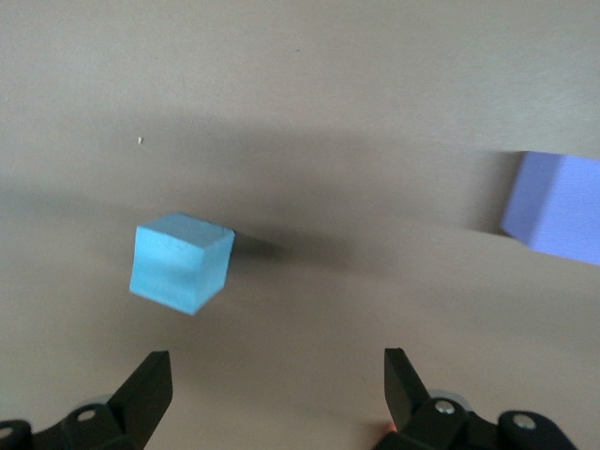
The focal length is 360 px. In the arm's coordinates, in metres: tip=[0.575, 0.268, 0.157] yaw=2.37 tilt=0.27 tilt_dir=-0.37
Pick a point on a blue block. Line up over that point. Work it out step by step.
Blue block: pixel (182, 255)
Spot straight below the gripper: (333, 255)
Offset right in the image ≈ -0.102 m
Offset up in the image ≈ 0.016 m
Image right, in the arm's axes = (cos(yaw), sin(yaw)) = (cos(2.37), sin(2.37)) = (-0.717, 0.697)
Image up, in the arm's axes = (-sin(yaw), cos(yaw)) = (-0.697, -0.717)
Move = offset right · image right + offset up · image up = -0.102 · (-0.717, 0.697) + 0.016 · (-0.697, -0.717) = (0.062, -0.083) m
Goal = tip + move = (0.575, 0.268) + (0.062, -0.083) = (0.637, 0.185) m
Distance to move = √(0.062² + (-0.083)²) = 0.104 m
Lined up before the move (within 0.02 m)? 0.104 ≥ 0.02, so no
